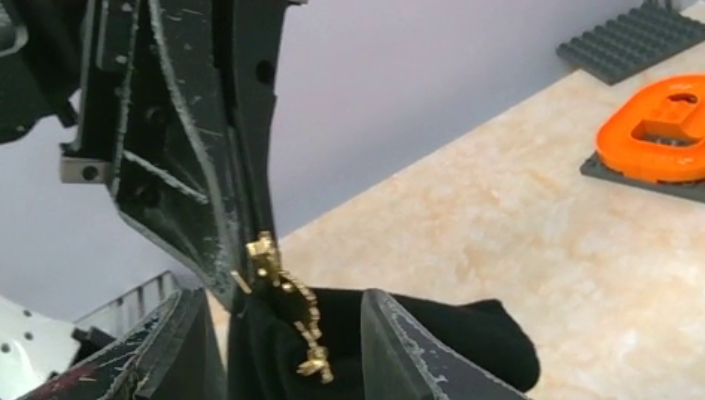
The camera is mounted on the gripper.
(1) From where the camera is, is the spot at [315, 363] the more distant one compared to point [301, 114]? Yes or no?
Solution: no
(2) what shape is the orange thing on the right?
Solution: It's a rounded loop with a bar across its opening.
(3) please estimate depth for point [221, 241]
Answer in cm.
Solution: 19.4
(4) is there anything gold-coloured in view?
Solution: Yes, there is
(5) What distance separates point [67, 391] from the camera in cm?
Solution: 8.3
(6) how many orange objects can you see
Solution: Just one
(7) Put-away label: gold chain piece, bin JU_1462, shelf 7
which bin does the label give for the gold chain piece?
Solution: JU_1462
